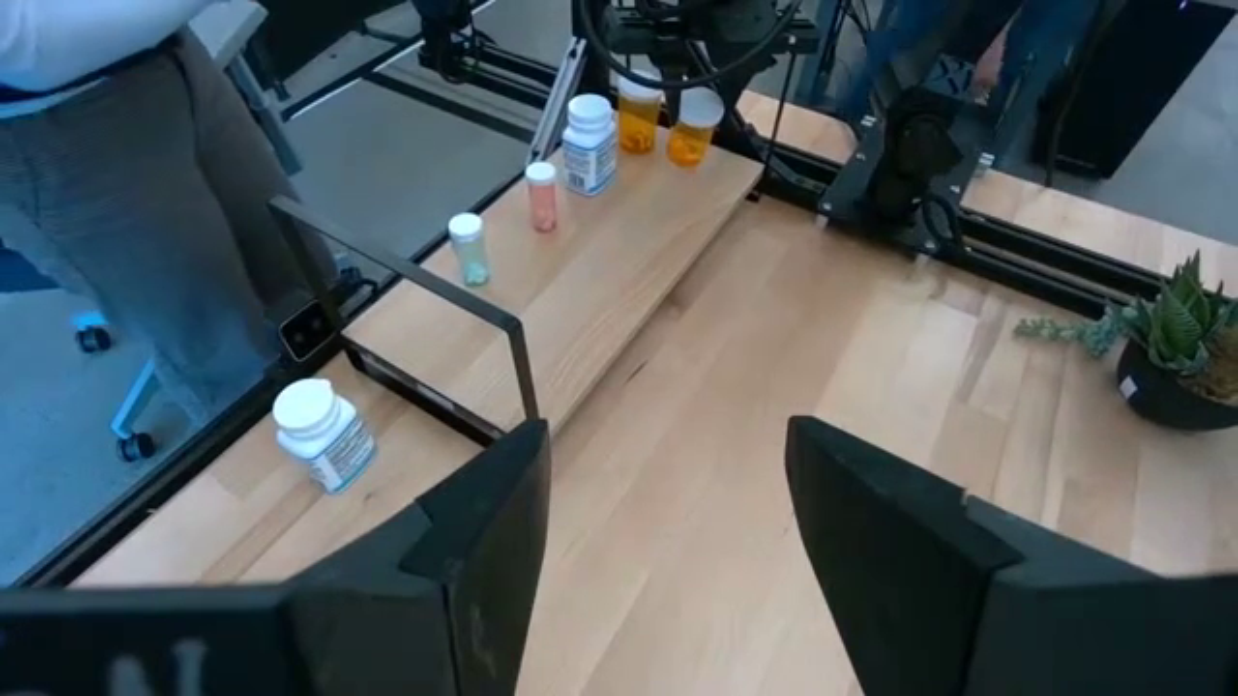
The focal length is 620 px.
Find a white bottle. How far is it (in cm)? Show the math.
Position in the image: (324, 435)
Edges: (296, 457), (349, 404)
Span in the image = √((349 - 296)² + (457 - 404)²) = 75 px
Actual span ≈ 4.9 cm
Distance = focal length × actual span / span in the image = 620 × 4.9 / 75 = 40.5 cm
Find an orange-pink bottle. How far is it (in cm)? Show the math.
Position in the image: (538, 173)
Edges: (541, 163), (541, 231)
Span in the image = 231 - 163 = 68 px
Actual span ≈ 6.3 cm
Distance = focal length × actual span / span in the image = 620 × 6.3 / 68 = 57.4 cm
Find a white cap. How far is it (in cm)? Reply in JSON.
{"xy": [703, 109], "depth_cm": 57.3}
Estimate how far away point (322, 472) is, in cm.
44.0
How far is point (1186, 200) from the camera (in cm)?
210.4
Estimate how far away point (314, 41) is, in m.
2.61
